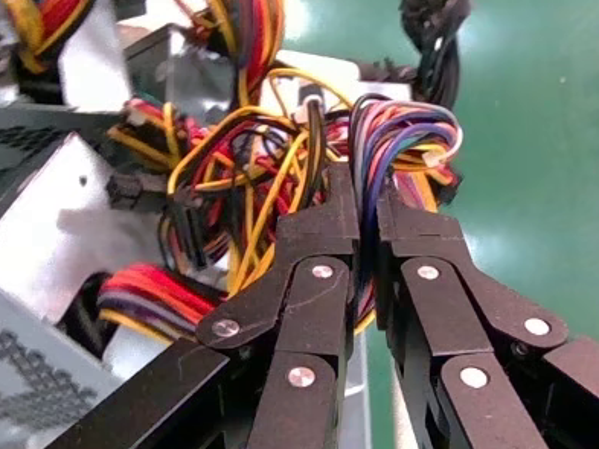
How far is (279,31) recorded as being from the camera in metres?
0.29

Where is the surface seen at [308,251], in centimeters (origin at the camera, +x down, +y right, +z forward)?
(0.5, 0.2, 12.6)

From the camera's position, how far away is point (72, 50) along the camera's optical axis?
0.27 meters

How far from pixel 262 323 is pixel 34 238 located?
6.79 inches

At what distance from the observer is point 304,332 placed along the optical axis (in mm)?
102

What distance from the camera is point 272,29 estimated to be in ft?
0.94

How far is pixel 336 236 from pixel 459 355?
42 mm

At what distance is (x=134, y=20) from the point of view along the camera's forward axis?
1.301 feet

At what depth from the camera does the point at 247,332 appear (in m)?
0.10

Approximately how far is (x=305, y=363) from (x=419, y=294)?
0.03 metres

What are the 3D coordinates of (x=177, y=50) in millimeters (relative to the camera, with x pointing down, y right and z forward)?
(-83, -58, 314)

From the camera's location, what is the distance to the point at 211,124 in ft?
1.05

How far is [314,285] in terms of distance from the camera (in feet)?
0.38

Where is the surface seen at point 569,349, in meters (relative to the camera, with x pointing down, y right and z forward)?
(0.018, 0.040, 0.098)

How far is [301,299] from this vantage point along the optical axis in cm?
11.1
